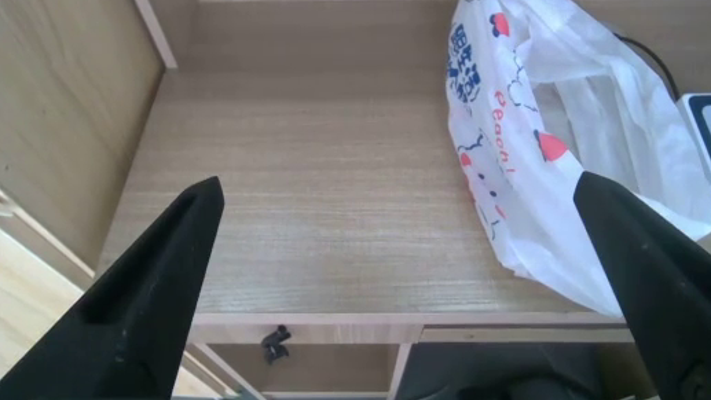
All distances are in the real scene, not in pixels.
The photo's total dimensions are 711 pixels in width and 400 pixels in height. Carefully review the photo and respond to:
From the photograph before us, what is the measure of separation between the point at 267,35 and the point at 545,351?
0.930m

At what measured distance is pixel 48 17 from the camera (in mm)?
390

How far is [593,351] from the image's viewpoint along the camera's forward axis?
1.059 m

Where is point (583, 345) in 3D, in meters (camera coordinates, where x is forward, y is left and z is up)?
(1.066, -0.544, -0.348)

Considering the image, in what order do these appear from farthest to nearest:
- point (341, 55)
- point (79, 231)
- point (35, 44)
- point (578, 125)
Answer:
point (341, 55), point (578, 125), point (79, 231), point (35, 44)

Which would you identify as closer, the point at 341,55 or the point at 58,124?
the point at 58,124

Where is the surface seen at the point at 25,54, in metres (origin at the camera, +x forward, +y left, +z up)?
(0.366, 0.267, 0.118)

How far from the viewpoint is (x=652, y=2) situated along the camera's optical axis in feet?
2.151

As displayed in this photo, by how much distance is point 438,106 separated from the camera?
540mm

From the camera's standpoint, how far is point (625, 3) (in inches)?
25.73

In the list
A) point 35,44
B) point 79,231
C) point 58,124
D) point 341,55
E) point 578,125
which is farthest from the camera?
point 341,55

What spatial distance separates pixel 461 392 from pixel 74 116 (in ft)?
3.054

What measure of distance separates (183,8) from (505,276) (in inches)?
20.39

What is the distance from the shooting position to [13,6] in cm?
35.3

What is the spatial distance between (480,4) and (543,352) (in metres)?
0.892

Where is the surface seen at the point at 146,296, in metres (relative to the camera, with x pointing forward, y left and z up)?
(0.084, 0.039, -0.018)

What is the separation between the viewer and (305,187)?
0.473 meters

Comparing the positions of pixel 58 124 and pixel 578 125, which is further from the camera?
pixel 578 125

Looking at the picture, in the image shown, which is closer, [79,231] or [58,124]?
[58,124]

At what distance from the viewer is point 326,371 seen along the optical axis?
0.942 m

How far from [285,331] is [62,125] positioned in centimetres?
28.1

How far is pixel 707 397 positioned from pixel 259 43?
61.0cm

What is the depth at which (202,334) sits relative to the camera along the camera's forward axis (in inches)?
19.63
